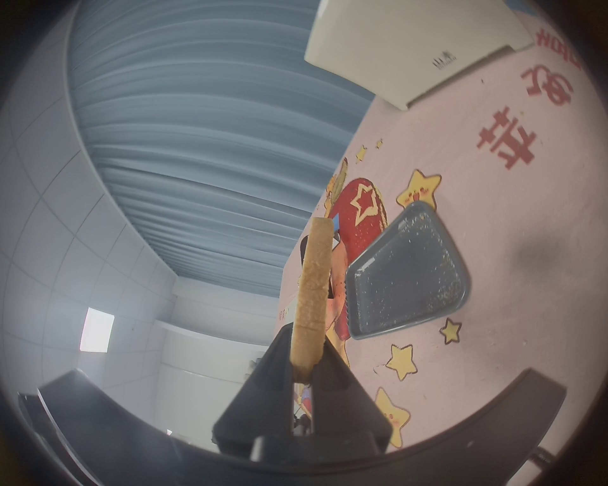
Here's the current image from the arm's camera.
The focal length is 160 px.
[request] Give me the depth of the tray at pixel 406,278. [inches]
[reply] Close to 5.7 inches.
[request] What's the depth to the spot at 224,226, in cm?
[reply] Maybe 158.6 centimeters.
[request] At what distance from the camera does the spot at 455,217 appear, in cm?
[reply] Approximately 10.9 centimeters.
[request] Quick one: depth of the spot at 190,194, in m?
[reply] Somewhere near 1.190 meters.
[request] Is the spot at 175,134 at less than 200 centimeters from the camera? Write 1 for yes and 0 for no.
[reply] 1
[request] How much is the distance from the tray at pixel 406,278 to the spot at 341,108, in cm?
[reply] It's about 86.0 centimeters.
